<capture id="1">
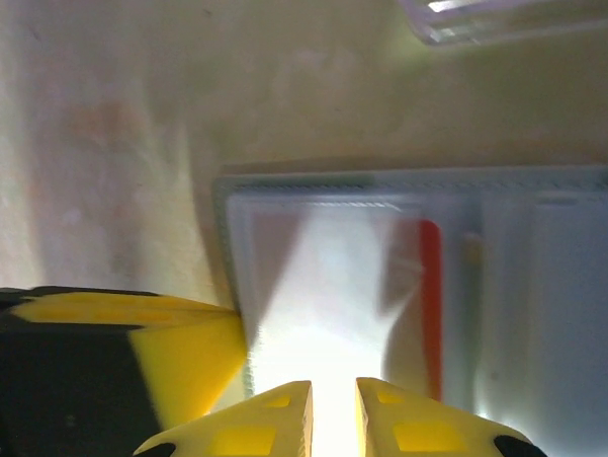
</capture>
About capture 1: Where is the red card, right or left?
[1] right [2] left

[1]

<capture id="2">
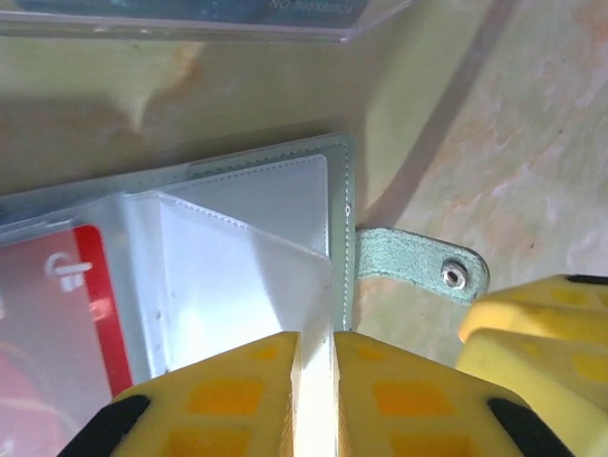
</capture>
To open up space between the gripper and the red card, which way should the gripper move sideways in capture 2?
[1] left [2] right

[2]

